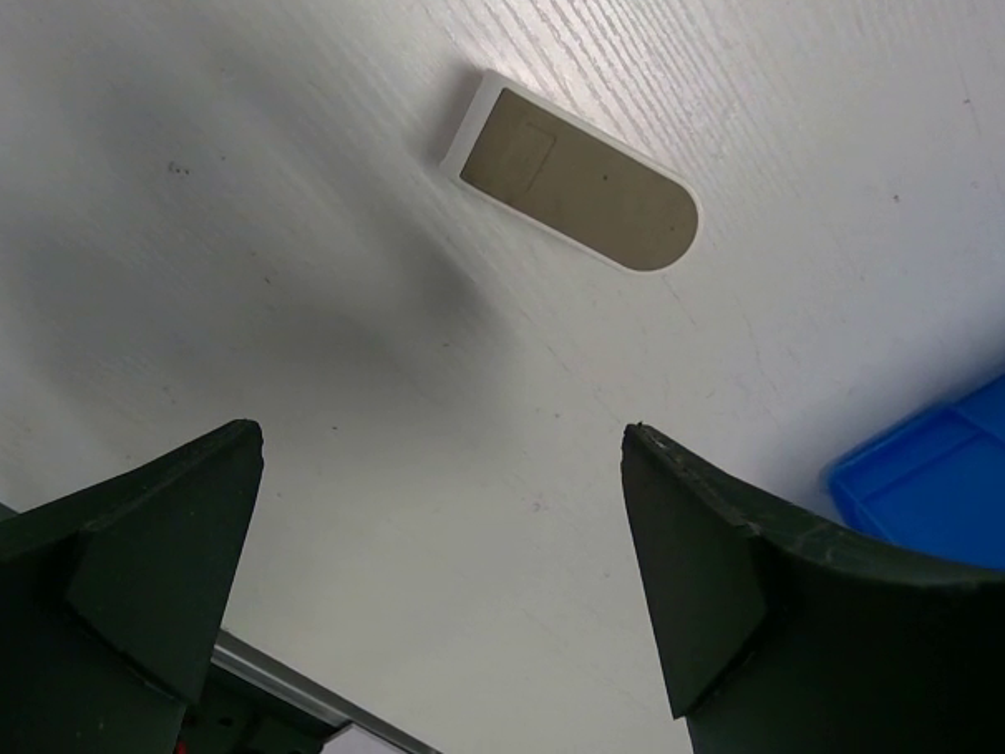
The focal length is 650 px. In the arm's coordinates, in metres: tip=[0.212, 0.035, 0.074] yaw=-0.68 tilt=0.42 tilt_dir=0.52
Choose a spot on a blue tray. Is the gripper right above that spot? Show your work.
Blue tray: pixel (922, 488)
Where the gripper would land: (412, 318)
Gap right in the image ≈ 0.182 m
Gap up in the image ≈ -0.065 m
Image right, in the arm's axes = (cos(yaw), sin(yaw)) = (cos(-0.68), sin(-0.68)) = (0.778, -0.629)
Image up, in the arm's axes = (-sin(yaw), cos(yaw)) = (0.629, 0.778)
Move = gap right · image right + gap up · image up = 0.182 · (0.778, -0.629) + (-0.065) · (0.629, 0.778) = (0.101, -0.165) m
Target = tip + move = (0.212, 0.035) + (0.101, -0.165) = (0.313, -0.130) m
Distance to move = √(0.101² + (-0.165)²) = 0.193 m
Lined up (within 0.02 m)? 0.193 ≥ 0.02, so no
